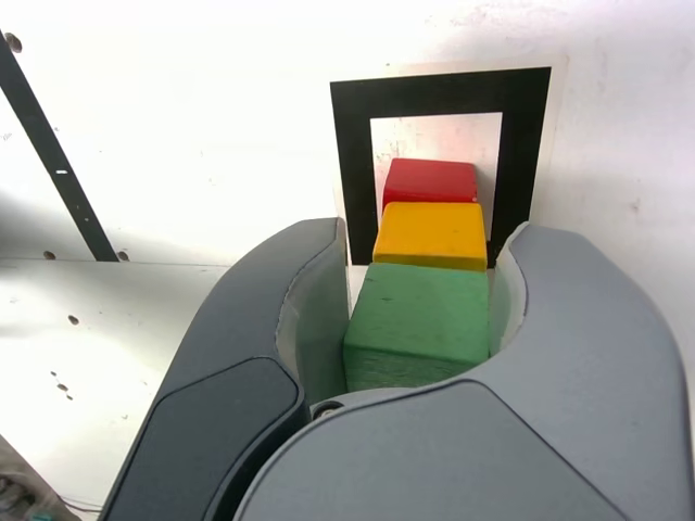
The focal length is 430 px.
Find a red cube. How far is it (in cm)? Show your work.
Location: (416, 179)
Edge pixels: (385, 185), (475, 175)
Span in pixels = sqrt((475 - 385)^2 + (185 - 175)^2) = 91 px
Real span: about 4.4 cm
Depth = focal length * real span / span in pixels = 430 * 4.4 / 91 = 20.8 cm
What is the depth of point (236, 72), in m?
0.206
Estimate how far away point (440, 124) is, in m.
0.201
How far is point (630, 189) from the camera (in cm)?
20.1
